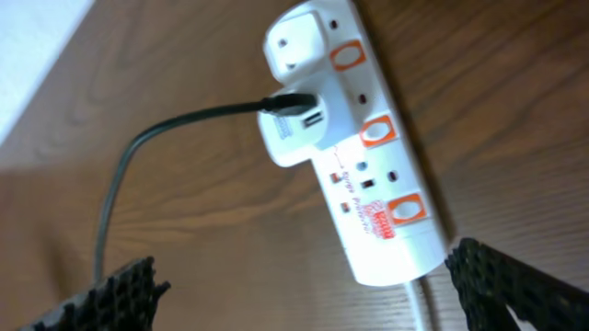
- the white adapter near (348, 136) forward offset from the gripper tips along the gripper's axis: 9.8cm
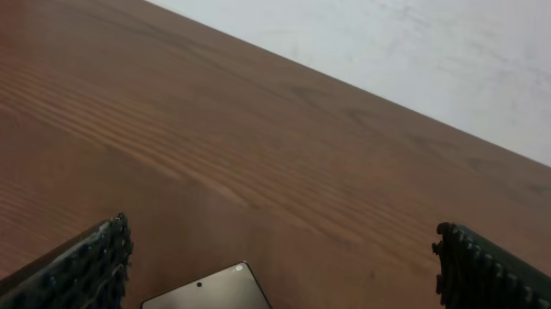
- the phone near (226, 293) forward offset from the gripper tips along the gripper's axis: 9.0cm
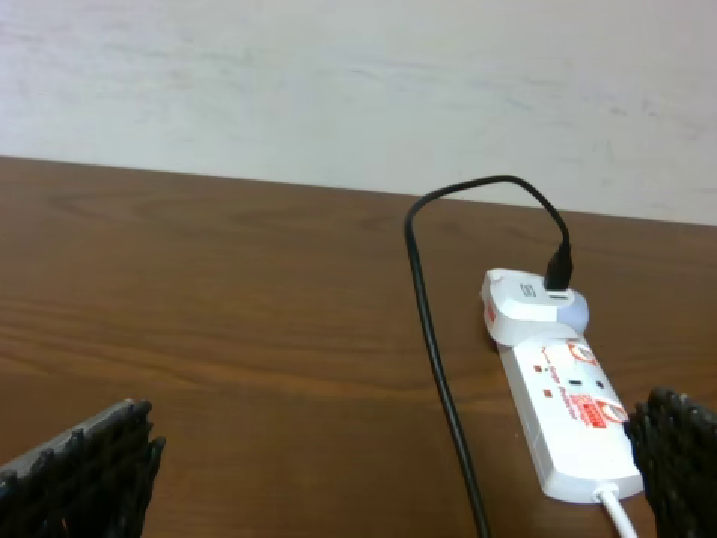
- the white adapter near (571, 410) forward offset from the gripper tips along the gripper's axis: 16.6cm
